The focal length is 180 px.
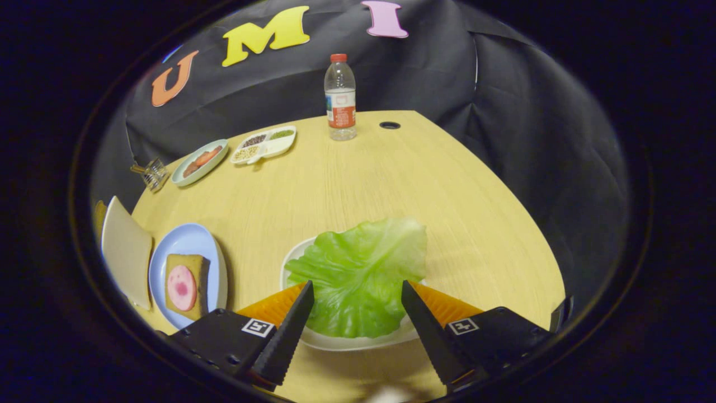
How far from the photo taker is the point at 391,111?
549 millimetres

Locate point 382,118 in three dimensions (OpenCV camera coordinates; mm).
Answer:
(61, -308, 494)

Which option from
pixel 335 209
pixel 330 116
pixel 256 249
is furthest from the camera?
pixel 330 116

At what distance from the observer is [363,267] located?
152 millimetres

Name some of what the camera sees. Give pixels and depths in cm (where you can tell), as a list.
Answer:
- divided dish (264,145): 36.9 cm
- tabletop (391,179): 29.5 cm
- leafy greens (358,268): 15.2 cm
- water bottle (340,98)
- round pink slice (182,288)
- white tray (358,342)

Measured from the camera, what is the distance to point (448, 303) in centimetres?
9.4

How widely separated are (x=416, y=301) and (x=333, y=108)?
392mm

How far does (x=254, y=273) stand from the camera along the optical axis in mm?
174

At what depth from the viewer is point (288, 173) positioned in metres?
0.310

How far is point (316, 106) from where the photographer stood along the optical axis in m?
0.590

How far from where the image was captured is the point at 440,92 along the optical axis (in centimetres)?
59.1

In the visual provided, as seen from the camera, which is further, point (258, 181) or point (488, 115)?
point (488, 115)

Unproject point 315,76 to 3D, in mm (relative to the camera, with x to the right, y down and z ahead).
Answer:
(-180, -557, 484)

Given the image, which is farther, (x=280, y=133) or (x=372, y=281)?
(x=280, y=133)

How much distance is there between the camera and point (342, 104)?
316mm

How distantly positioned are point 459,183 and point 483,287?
20.8cm

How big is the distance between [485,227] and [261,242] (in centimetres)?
31.7

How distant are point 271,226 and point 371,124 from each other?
0.409m
